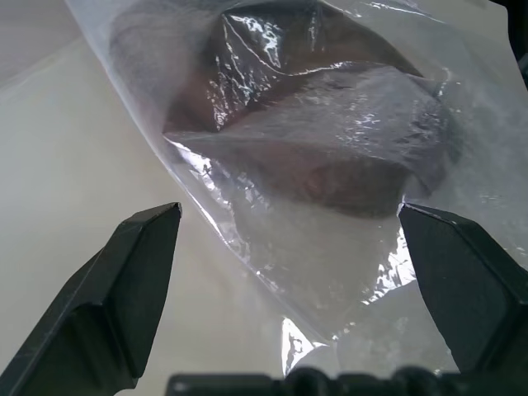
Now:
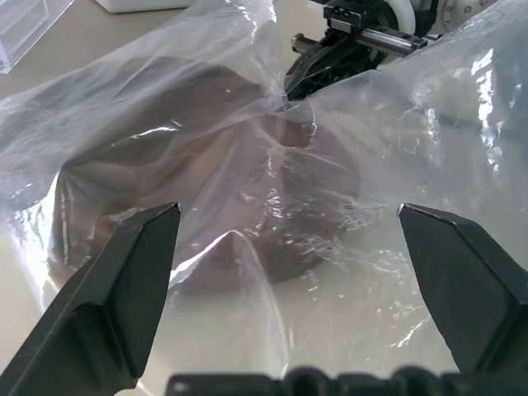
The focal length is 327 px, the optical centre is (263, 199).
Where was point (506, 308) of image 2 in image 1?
on the gripper
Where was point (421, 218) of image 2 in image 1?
on the gripper
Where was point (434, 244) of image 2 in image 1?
on the gripper
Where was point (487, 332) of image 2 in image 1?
on the gripper
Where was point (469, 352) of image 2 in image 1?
on the gripper
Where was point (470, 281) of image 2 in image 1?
on the gripper
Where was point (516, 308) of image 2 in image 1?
on the gripper
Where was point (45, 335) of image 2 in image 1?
on the gripper
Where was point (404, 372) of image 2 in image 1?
on the gripper
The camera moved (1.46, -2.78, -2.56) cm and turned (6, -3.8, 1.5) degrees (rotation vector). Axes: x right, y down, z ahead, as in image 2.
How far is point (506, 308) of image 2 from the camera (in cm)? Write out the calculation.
In image 1: it moves with the camera, so can't triangulate
Estimated depth ≈ 6.0 cm
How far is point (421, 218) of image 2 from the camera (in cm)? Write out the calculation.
In image 1: it moves with the camera, so can't triangulate
Estimated depth ≈ 9.1 cm
